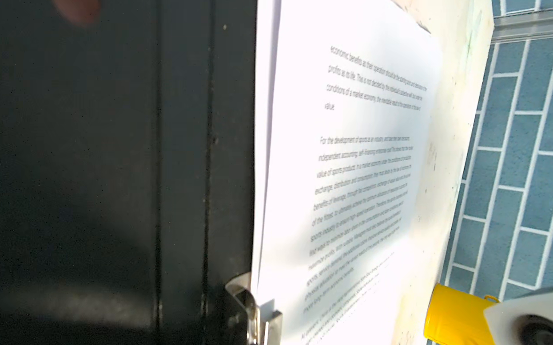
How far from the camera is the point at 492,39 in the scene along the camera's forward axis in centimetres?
62.6

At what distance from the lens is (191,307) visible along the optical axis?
81mm

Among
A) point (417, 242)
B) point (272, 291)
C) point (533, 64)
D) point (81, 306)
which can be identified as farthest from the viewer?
point (533, 64)

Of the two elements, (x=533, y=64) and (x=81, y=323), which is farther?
(x=533, y=64)

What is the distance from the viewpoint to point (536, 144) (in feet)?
1.963

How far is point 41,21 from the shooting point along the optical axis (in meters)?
0.045

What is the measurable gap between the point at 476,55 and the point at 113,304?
53.8cm

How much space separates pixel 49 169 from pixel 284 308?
0.104 m

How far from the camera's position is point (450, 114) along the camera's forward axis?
1.271 ft

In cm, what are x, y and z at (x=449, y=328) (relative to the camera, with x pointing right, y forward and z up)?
(26.7, 51.0, -23.3)

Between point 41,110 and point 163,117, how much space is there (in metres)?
0.024

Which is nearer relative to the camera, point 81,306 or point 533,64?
point 81,306

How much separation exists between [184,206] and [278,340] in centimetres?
7.7

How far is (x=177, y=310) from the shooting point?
0.253ft

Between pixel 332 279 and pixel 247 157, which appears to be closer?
pixel 247 157

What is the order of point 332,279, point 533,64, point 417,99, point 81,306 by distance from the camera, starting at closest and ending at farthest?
point 81,306
point 332,279
point 417,99
point 533,64

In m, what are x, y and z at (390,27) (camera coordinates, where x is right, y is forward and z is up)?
(0.060, 0.178, 0.074)

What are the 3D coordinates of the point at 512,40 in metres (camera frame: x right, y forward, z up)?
(0.414, 0.616, 0.220)

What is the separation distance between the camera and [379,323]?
10.81 inches

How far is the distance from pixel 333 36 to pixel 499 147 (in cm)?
63.1

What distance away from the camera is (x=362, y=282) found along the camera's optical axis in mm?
209

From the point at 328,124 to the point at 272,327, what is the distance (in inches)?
3.17

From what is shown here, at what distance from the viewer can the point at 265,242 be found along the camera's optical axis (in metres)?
0.106
